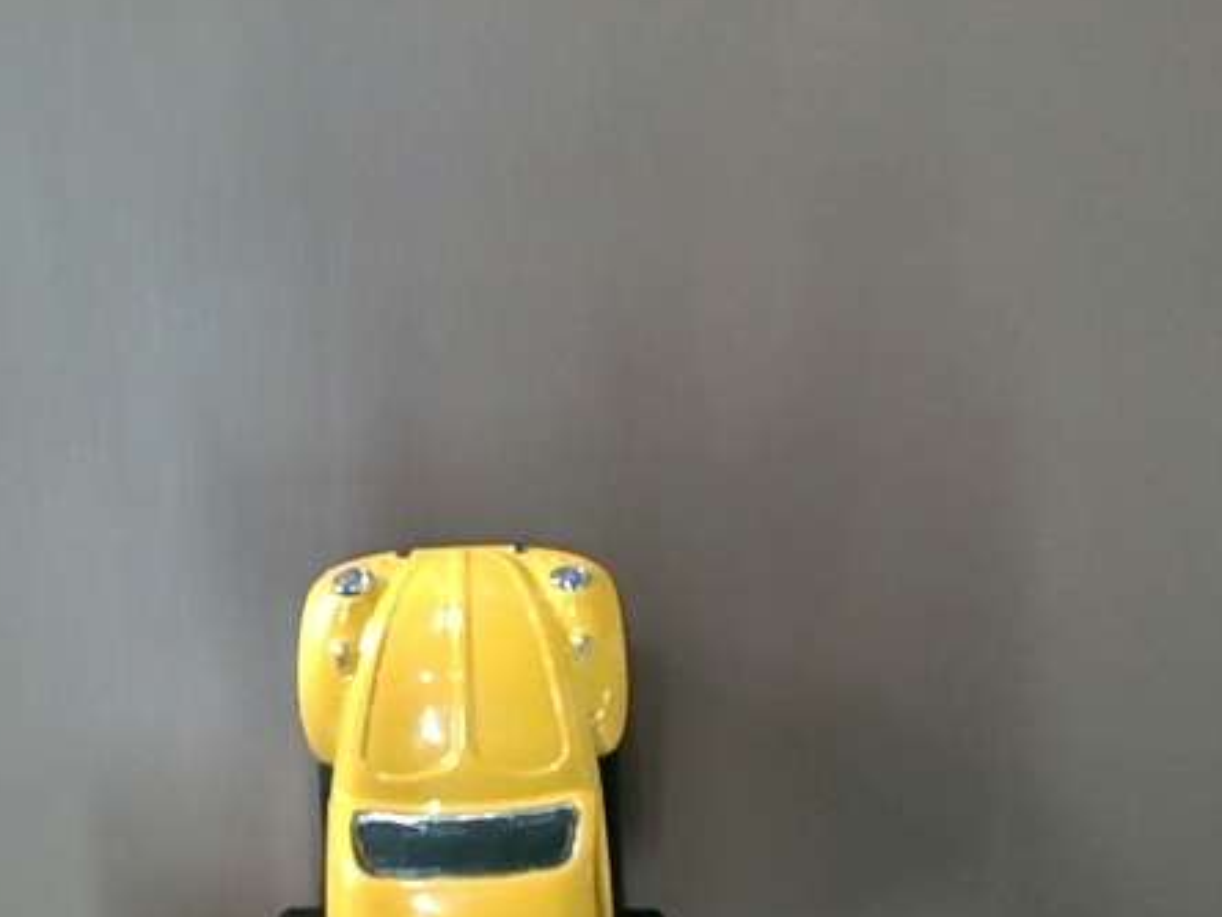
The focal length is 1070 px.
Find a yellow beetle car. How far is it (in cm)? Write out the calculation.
Pixel: (458, 667)
Opposite edges: (324, 879), (610, 877)
Size in the image = √((610 - 324)² + (879 - 877)²) = 286 px
Actual size ≈ 3.7 cm
Depth = focal length · actual size / size in the image = 1070 · 3.7 / 286 = 13.8 cm
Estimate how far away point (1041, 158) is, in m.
0.176
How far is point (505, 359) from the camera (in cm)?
16.7
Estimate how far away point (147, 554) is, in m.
0.162
